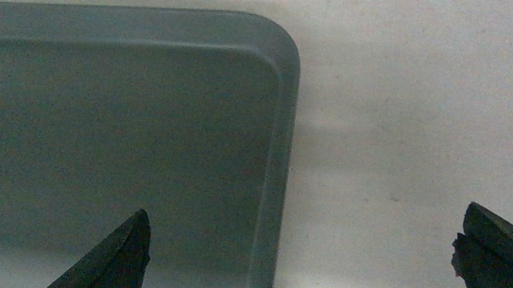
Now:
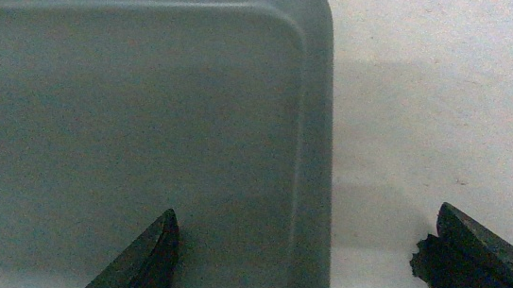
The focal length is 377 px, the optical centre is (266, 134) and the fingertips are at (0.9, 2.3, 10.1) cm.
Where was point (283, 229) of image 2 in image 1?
[249, 233]
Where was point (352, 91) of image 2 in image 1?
[317, 121]
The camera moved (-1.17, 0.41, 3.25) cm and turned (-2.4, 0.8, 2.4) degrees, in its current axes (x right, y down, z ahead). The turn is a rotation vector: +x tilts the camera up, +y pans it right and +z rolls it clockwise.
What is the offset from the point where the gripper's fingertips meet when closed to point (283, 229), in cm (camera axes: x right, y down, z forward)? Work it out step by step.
Match in image 1: (249, 233)
Lens distortion: small
Without the rotation = (249, 233) rotated by (2.4, -0.8, -2.4) degrees = (248, 217)
Parallax in x = 248 - 283 = -35 px
Pixels from centre = 248 - 266 = -18 px
Depth = (focal length * move right - pixels from centre * move ahead) / parallax = (377 * (-1.17) - (-18) * 3.25) / (-35) = (-441.09 - (-58.5)) / (-35) = -382.59 / (-35) = 10.9 cm
Right of the camera = (x - centre x) * depth / focal length = (283 - 266) * 10.9 / 377 = 0.5 cm
Down from the camera = (y - centre y) * depth / focal length = (229 - 134) * 10.9 / 377 = 2.7 cm
From the fingertips = (right, down, depth) - fingertips = (0.5, 2.7, 10.9) - (0.9, 2.3, 10.1) = (-0.4, 0.4, 0.8) cm
Would closing now pinch that exact spot? yes
